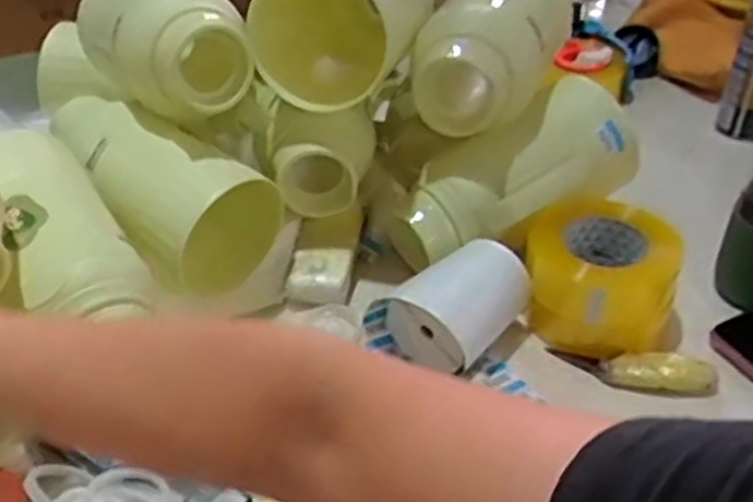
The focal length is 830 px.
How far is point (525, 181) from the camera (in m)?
0.798
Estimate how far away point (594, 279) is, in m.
0.761
